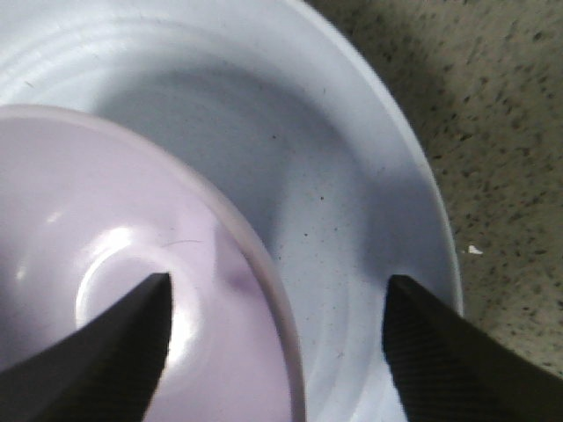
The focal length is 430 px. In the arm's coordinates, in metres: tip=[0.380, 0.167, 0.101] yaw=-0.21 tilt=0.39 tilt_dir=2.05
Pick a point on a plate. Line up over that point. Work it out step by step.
Plate: pixel (249, 88)
Spot straight below the gripper: (298, 283)
Error right in the image: about -0.019 m
Error up in the image: about 0.064 m
Image right, in the arm's axes = (cos(yaw), sin(yaw)) = (cos(-0.21), sin(-0.21)) = (0.978, -0.208)
Image up, in the arm's axes = (-sin(yaw), cos(yaw)) = (0.208, 0.978)
Move = error right * image right + error up * image up = -0.019 * (0.978, -0.208) + 0.064 * (0.208, 0.978) = (-0.005, 0.067) m
Goal = tip + move = (0.380, 0.167) + (-0.005, 0.067) = (0.375, 0.234) m
Distance to move = sqrt((-0.005)^2 + 0.067^2) = 0.067 m
Lined up to begin with (within 0.02 m)? 0.067 >= 0.02, so no
